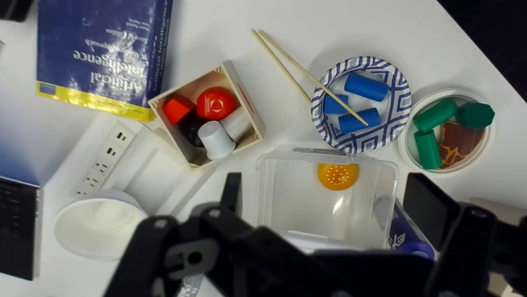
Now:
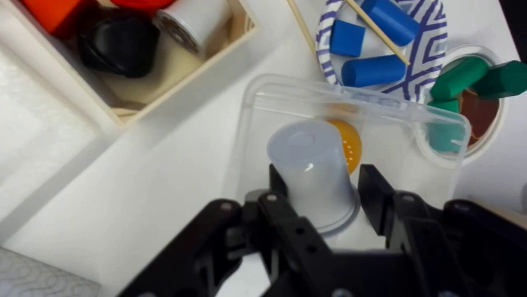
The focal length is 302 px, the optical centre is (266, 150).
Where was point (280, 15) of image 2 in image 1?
[292, 96]
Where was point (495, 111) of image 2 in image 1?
[481, 133]
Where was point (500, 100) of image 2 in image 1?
[487, 124]
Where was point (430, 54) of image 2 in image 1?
[400, 106]
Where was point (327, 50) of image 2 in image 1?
[318, 118]
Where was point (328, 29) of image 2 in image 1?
[316, 106]
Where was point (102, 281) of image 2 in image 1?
hidden
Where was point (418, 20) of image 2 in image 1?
[389, 84]
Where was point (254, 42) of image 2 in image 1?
[278, 113]
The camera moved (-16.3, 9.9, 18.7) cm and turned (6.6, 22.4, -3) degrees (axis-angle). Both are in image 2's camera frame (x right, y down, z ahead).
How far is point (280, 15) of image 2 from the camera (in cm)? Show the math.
In image 1: (292, 96)
Lens distortion: small
With the camera's turn undone = (292, 96) rotated by (-6.6, -22.4, 3) degrees = (173, 129)
Disparity in y = 129 - 15 = 114 px
Pixels from centre = 129 - 150 = -21 px
Depth = (focal length · move down - pixels from centre · move ahead) / disparity = (302 · 9.9 - (-21) · 18.7) / 114 = (2989.8 - (-392.7)) / 114 = 3382.5 / 114 = 29.7 cm
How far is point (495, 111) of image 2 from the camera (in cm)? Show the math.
In image 1: (481, 133)
Lens distortion: small
With the camera's turn undone = (481, 133) rotated by (-6.6, -22.4, 3) degrees = (336, 175)
Disparity in x = 336 - 495 = -159 px
Pixels from centre = 336 - 266 = 70 px
Depth = (focal length · move right - pixels from centre · move ahead) / disparity = (302 · (-16.3) - 70 · 18.7) / (-159) = (-4922.6 - 1309) / (-159) = -6231.6 / (-159) = 39.2 cm
